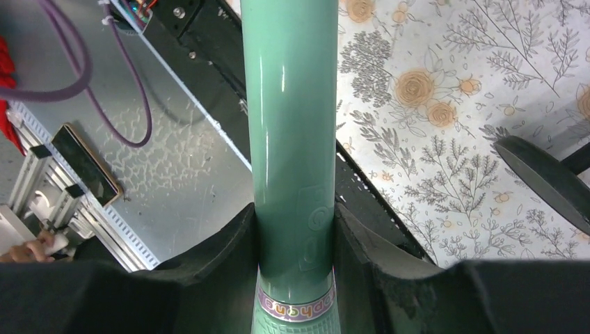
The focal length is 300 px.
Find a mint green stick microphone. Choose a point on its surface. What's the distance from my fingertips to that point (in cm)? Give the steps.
Where the fingertips would meet: pixel (296, 207), depth ≈ 14.9 cm
Mint green stick microphone: pixel (289, 28), depth ≈ 9.5 cm
Forward = object depth - fingertip depth = 9.5 - 14.9 = -5.4 cm
Right of the fingertips ≈ -0.2 cm
Down from the fingertips ≈ -6.4 cm
Total distance = √(forward² + right² + down²) = √((-5.4)² + (-0.2)² + (-6.4)²) = 8.4 cm
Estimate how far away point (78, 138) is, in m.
0.572
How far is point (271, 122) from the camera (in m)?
0.106
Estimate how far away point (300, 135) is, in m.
0.106
